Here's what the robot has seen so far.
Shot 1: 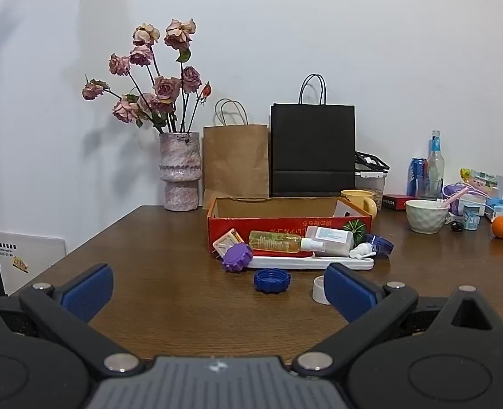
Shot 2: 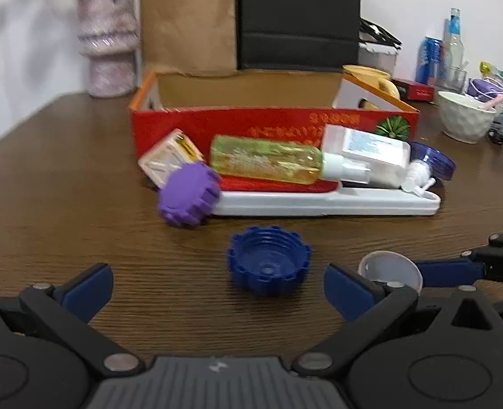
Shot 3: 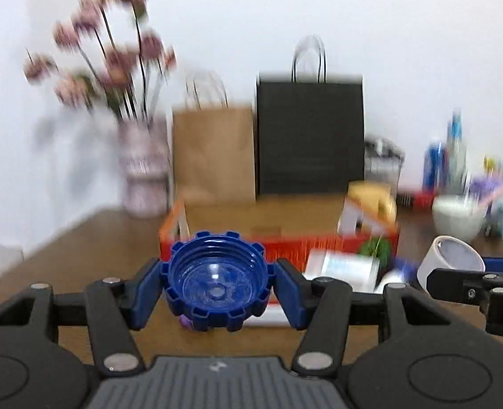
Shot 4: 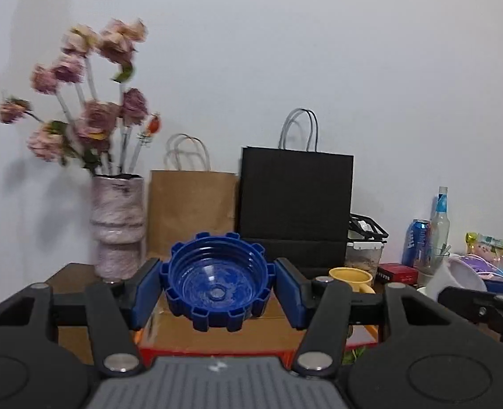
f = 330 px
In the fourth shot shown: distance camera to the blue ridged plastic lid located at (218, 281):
14.9 centimetres
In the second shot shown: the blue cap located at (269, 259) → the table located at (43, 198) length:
23.4 centimetres
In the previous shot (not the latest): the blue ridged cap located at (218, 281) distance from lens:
14.7 centimetres
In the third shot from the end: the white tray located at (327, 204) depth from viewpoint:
27.2 centimetres
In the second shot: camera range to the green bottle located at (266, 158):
25.9 centimetres
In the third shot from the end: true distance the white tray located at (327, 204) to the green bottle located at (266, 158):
6.5 centimetres
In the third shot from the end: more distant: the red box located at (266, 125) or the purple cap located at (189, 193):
the red box
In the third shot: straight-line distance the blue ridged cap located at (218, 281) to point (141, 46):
62.7 centimetres
